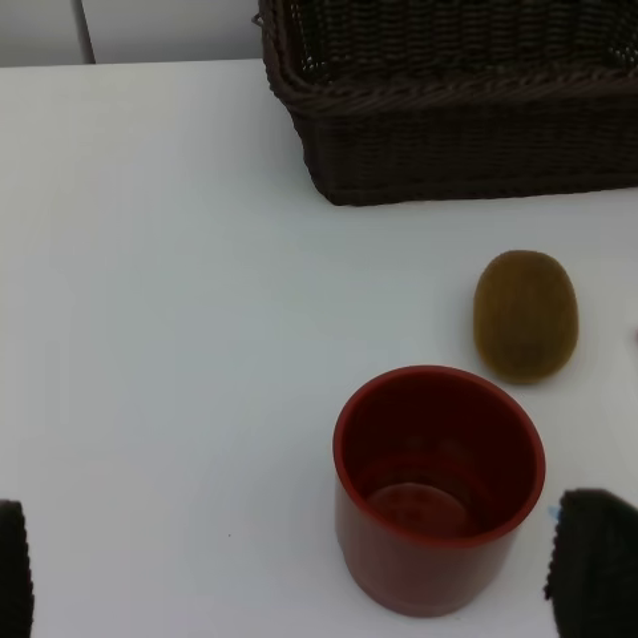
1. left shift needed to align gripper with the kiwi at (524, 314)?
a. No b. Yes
a.
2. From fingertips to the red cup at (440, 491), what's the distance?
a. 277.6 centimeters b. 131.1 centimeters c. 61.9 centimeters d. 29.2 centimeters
d.
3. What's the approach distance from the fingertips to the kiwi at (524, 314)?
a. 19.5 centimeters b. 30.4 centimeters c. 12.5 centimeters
b.
